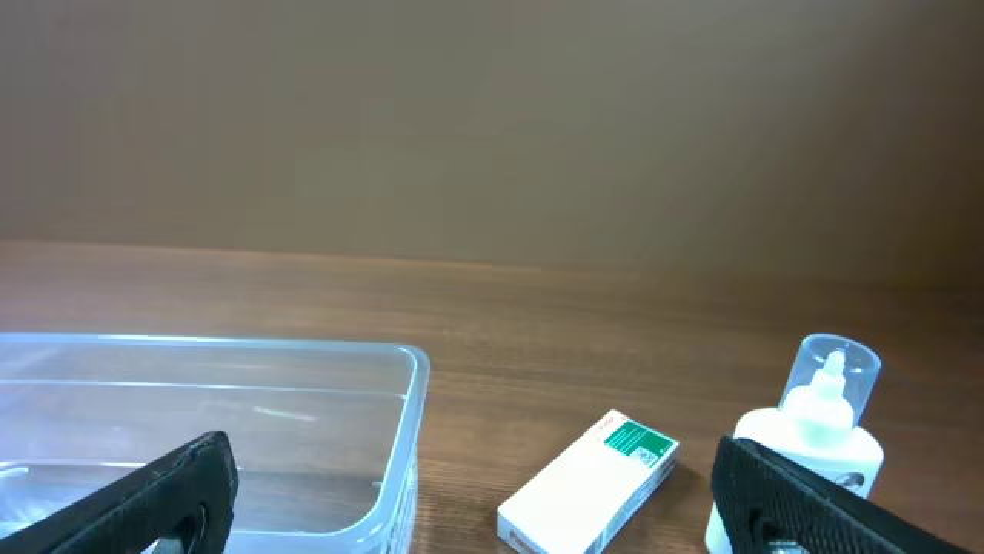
Does shifting the gripper leftward increase its distance from the box at (x=569, y=510)? Answer: yep
To bring the container at (x=111, y=397) to the bottle, is the motion to the right or to the left in the image? Answer: right
In the photo, which way is away from the box at (x=569, y=510) for the gripper, vertically speaking? Answer: up
in the photo, does the container at (x=111, y=397) have to go down or up to get to the box at (x=569, y=510)? Answer: down
